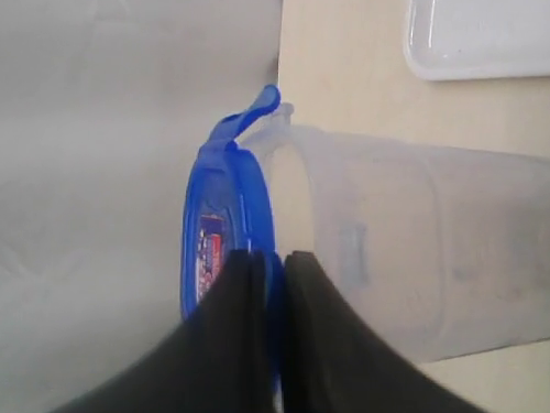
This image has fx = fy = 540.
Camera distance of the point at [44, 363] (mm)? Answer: About 502 mm from the camera.
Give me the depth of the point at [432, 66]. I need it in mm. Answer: Depth: 335 mm.
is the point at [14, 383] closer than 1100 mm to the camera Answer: yes
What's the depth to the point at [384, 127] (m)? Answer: Somewhere near 0.402 m.
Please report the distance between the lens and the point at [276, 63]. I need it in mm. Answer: Somewhere near 556 mm.
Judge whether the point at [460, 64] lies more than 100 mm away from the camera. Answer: yes
